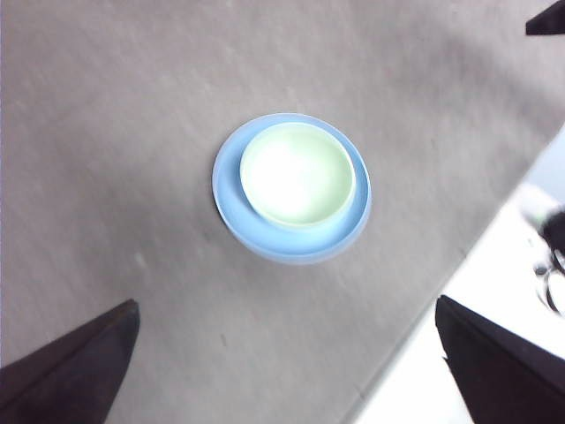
The blue plate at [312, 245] right of the gripper? Yes.
Ignoring left-right and up-down, how far ahead of the fingers along the tool axis is the blue plate? In inches, please. Reply in plain English. About 13.7 in, forward only.
aim check on the green bowl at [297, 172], tolerance 1.8 in No.
Measured only along the gripper's pointing direction, how far away from the fingertips is the green bowl? In inches, please. Reply in plain English. I'd say 16.4 in.
